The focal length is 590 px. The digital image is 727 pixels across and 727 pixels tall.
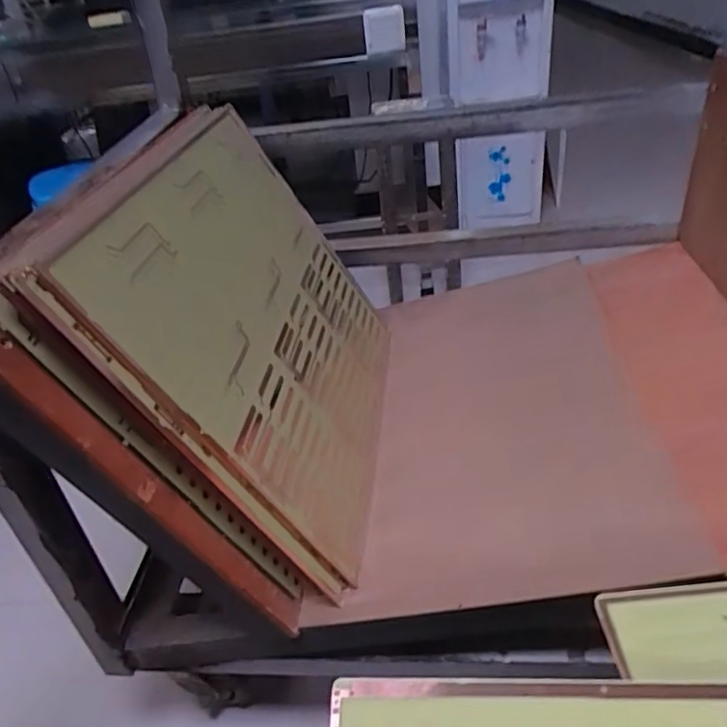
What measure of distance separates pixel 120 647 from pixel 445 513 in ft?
1.348

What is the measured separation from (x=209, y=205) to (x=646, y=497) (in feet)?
1.864

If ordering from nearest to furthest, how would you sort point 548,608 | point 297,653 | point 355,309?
point 548,608, point 297,653, point 355,309

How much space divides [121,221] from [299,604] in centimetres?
42.8

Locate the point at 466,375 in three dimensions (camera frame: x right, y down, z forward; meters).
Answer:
(0.161, 0.019, 0.932)

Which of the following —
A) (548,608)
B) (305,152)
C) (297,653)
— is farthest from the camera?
(305,152)

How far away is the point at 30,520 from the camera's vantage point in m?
0.551

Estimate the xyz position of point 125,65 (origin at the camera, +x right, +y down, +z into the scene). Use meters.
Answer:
(-0.493, -0.619, 1.230)

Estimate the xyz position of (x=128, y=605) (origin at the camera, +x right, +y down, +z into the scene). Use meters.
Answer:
(-0.280, 0.288, 0.708)

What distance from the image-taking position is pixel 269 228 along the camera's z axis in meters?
0.792

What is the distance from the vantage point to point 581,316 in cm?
90.4

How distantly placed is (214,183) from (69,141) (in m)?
1.863

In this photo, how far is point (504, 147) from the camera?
5.727 feet

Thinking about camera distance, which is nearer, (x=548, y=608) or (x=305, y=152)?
(x=548, y=608)

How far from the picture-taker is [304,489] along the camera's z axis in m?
0.629

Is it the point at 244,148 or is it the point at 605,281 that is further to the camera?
the point at 605,281

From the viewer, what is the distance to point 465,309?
1032mm

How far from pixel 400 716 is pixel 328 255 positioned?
727 mm

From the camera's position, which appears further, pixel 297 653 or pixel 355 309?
pixel 355 309

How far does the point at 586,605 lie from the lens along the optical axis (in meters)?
0.542

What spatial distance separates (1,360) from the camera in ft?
1.466

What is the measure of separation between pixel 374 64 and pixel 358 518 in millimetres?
1210

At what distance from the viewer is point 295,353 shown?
28.51 inches
